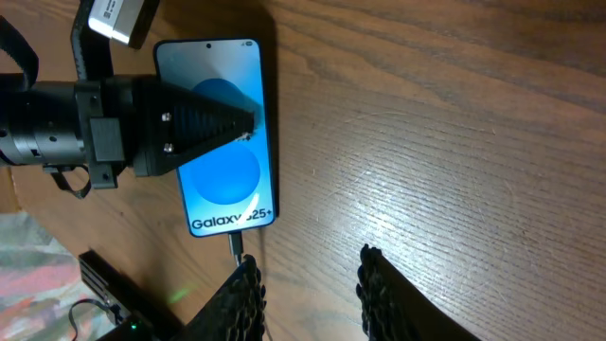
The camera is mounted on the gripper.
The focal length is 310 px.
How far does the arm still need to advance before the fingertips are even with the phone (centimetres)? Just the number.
16
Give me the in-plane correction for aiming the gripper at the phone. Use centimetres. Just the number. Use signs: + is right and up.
-7, 5
